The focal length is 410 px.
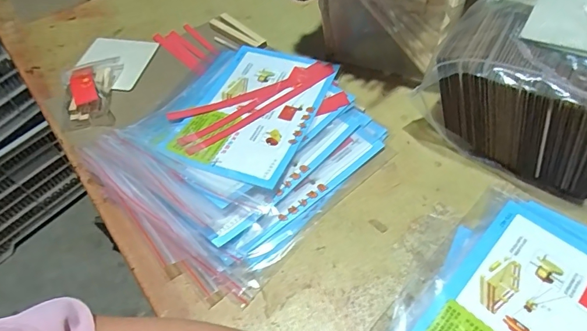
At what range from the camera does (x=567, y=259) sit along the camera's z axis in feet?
1.184

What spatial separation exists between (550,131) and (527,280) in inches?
5.19

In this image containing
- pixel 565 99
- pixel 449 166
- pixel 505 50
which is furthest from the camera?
pixel 449 166

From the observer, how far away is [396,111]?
0.491 metres

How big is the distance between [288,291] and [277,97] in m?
0.242

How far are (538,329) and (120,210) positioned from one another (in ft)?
1.285

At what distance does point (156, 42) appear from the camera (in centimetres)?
60.2

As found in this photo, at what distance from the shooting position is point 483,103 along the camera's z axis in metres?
0.384

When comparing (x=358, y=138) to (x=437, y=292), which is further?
(x=358, y=138)

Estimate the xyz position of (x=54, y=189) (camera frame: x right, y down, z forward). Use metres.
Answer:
(-0.729, 0.072, 1.238)

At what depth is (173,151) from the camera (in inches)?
17.06

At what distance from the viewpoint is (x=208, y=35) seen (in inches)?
24.60

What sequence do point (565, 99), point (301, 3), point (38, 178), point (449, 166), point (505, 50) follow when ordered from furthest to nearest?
point (38, 178) > point (301, 3) > point (449, 166) > point (505, 50) > point (565, 99)

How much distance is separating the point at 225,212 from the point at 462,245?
8.86 inches

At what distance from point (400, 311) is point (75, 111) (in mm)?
426

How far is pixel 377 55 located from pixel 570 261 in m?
0.323

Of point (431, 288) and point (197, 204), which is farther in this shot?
point (197, 204)

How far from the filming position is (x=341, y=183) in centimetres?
43.1

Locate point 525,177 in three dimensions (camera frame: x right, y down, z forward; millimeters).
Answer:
(235, 12, 412)

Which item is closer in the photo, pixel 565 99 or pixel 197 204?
pixel 565 99

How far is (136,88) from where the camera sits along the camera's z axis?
543 millimetres

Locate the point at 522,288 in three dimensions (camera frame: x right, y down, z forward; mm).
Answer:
(194, 104, 343)

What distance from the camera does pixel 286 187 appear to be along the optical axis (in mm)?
425
